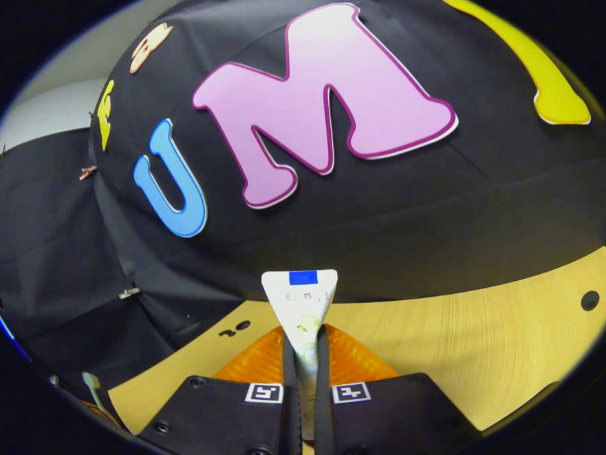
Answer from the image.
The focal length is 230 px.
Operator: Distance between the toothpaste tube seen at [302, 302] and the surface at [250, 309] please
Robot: Roughly 26.8 inches in a straight line.
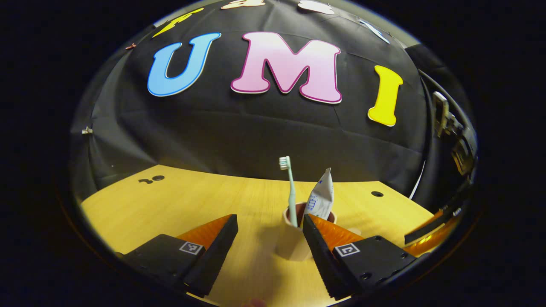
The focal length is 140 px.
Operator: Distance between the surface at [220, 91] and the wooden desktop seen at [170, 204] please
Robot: Roughly 15.8 inches in a straight line.
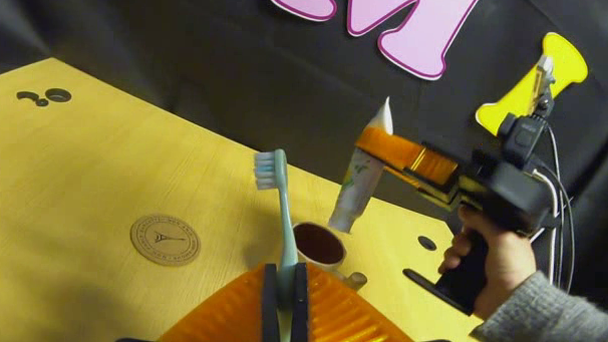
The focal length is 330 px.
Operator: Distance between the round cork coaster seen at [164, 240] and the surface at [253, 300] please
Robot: Roughly 12.4 inches in a straight line.
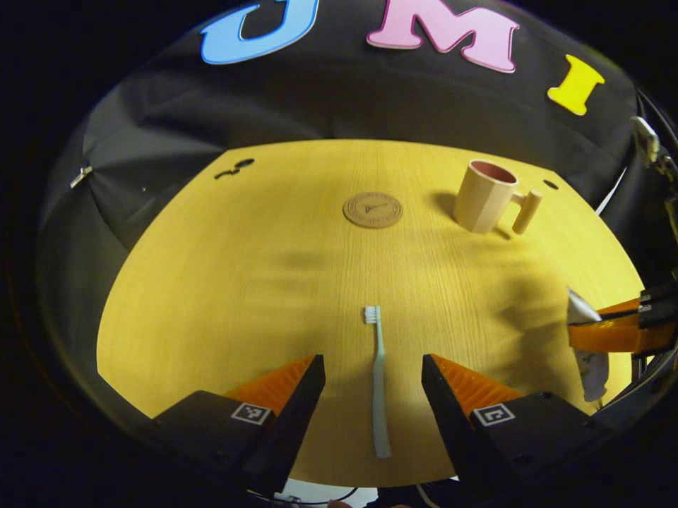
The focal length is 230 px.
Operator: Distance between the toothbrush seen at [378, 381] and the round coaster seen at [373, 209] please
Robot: Roughly 10.7 inches in a straight line.
